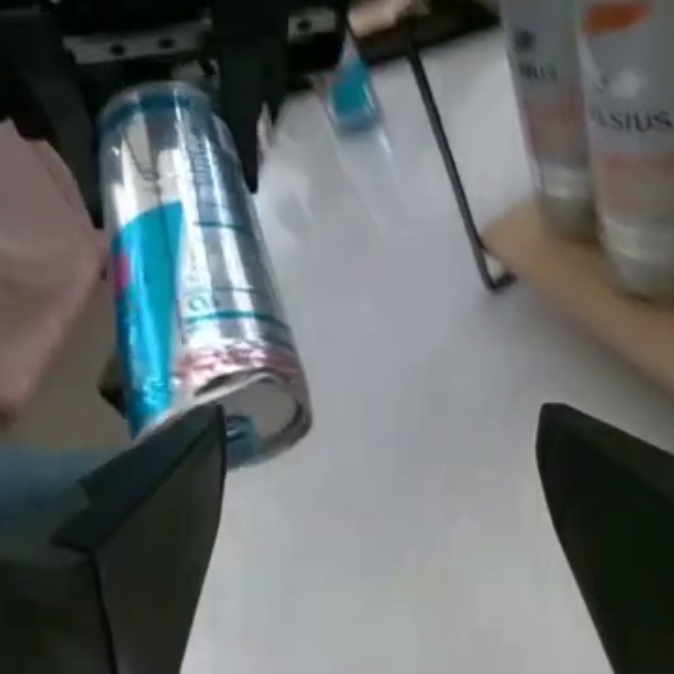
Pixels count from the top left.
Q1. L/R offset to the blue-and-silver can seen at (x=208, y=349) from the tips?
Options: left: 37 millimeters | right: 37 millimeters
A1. left: 37 millimeters

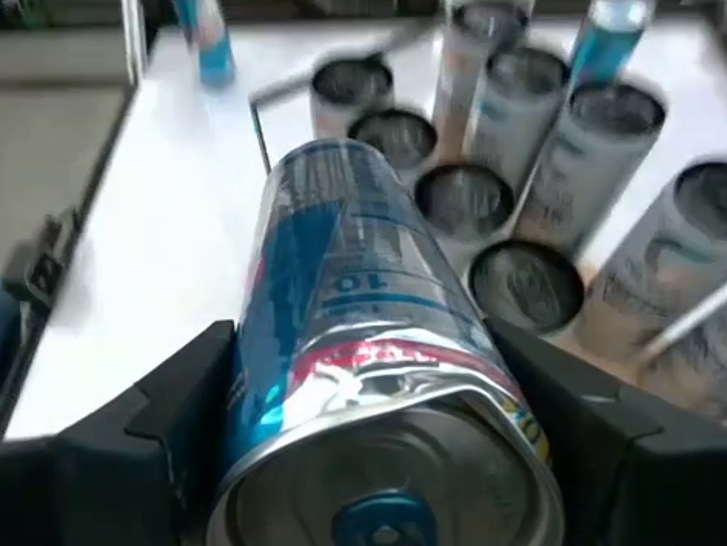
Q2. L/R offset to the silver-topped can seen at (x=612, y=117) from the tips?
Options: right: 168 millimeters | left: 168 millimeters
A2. right: 168 millimeters

